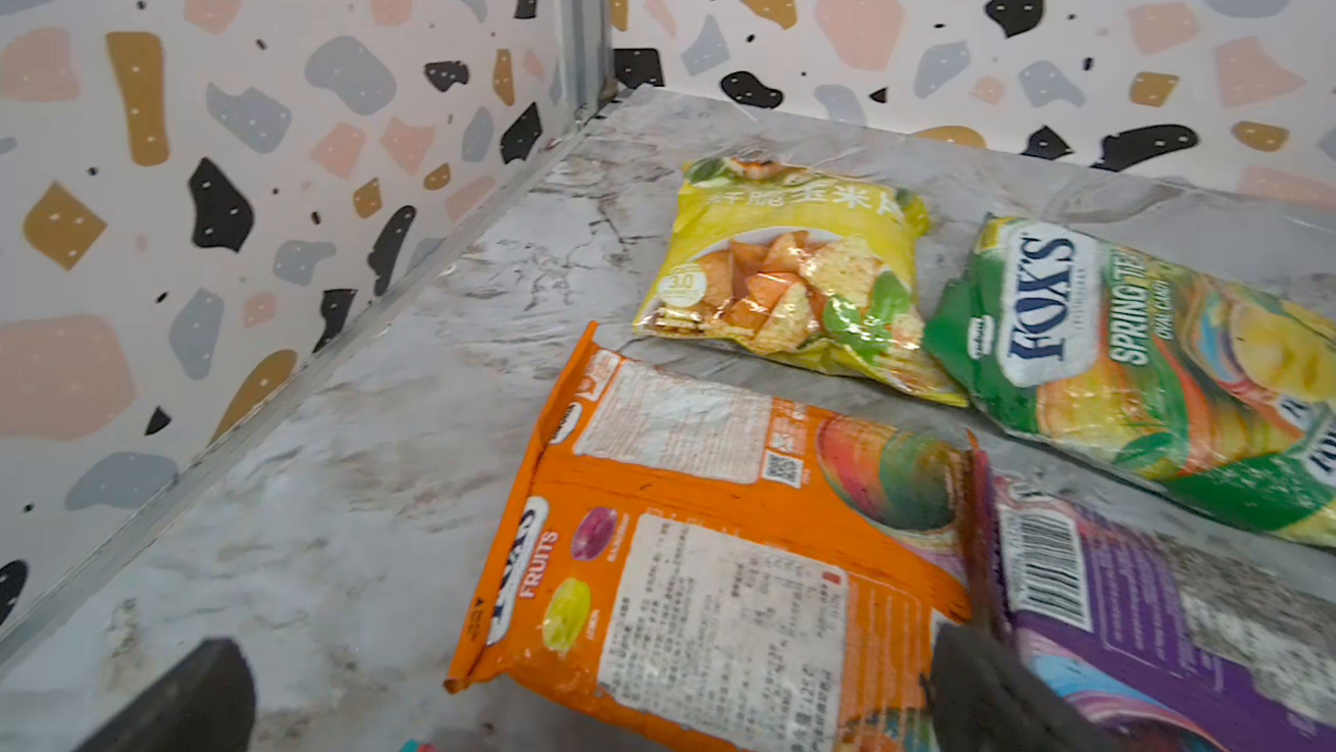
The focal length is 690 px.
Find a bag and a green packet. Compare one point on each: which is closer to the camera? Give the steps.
Bag: pixel (791, 258), depth: about 28.1 cm
Green packet: pixel (1186, 381), depth: about 23.1 cm
Compare the depths: 23.1 < 28.1
Answer: green packet
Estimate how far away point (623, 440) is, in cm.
23.4
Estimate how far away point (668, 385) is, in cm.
26.1
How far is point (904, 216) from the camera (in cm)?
30.5
